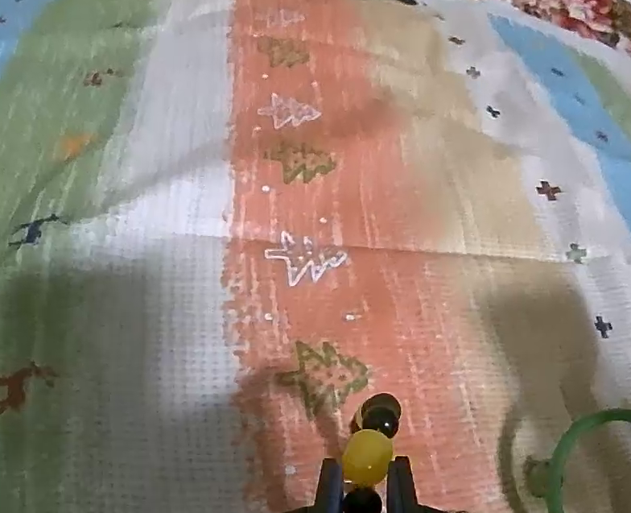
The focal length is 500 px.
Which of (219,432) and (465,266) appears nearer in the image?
(219,432)

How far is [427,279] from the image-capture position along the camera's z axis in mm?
270

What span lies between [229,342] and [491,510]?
144 millimetres

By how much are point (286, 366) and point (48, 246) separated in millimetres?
132

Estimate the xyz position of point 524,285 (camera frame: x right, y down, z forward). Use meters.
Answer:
(0.128, 0.015, 0.285)

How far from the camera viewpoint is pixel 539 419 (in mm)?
230

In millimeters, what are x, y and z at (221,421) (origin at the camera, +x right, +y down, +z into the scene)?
(-41, 68, 198)

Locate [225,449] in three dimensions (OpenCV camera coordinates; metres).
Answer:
(-0.038, 0.078, 0.190)

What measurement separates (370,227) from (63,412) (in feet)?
0.621

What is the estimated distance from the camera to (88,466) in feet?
0.564

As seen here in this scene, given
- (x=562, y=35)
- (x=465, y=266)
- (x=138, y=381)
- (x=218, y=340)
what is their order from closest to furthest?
(x=138, y=381) < (x=218, y=340) < (x=465, y=266) < (x=562, y=35)

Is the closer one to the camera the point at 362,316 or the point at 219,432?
the point at 219,432

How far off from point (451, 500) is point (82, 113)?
319 mm

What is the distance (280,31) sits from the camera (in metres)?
0.402

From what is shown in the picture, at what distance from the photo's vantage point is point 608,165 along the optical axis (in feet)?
1.311

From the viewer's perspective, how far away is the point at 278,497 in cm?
18.2

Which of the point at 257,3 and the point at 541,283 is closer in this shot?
the point at 541,283

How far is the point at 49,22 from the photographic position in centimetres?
37.2

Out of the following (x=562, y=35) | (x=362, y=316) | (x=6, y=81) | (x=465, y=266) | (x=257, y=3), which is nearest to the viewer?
(x=362, y=316)

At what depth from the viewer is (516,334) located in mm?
261

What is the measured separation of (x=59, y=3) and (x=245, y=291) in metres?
0.385

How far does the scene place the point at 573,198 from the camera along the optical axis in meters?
0.349

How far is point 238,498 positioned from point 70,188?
7.40 inches
